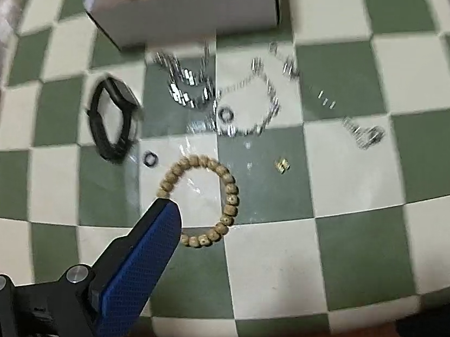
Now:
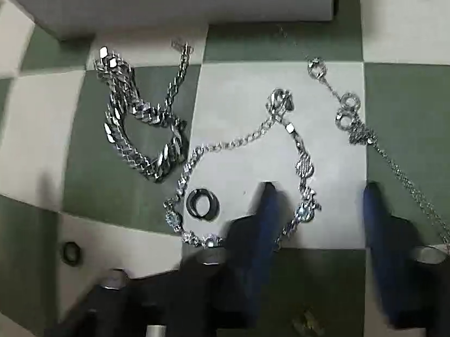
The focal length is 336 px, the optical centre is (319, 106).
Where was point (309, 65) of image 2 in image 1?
[268, 45]
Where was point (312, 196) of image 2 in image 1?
[276, 105]
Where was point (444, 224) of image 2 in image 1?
[342, 111]
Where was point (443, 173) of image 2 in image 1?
[336, 88]
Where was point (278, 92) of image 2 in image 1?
[255, 60]
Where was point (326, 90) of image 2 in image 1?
[278, 57]
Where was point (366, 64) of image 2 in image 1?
[295, 43]
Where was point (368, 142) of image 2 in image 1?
[299, 79]
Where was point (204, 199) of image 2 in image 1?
[226, 112]
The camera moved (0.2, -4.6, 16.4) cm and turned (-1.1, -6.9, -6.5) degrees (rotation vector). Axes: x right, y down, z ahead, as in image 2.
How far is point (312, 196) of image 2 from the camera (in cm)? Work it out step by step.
Same point in image 1: (276, 105)
Lens distortion: small
Corrected for the turn = (276, 105) rotated by (1.1, 6.9, 6.5) degrees = (317, 96)
Shift in y = 96 - 196 = -100 px
Pixels from centre = 96 - 106 = -10 px
Depth = (focal length * move down - pixels from centre * move ahead) / shift = (336 * (-4.6) - (-10) * 16.4) / (-100) = (-1545.6 - (-164)) / (-100) = -1381.6 / (-100) = 13.8 cm
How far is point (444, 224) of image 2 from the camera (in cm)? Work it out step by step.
Same point in image 1: (342, 111)
Lens distortion: too large to triangulate
Estimated depth ≈ 12.5 cm
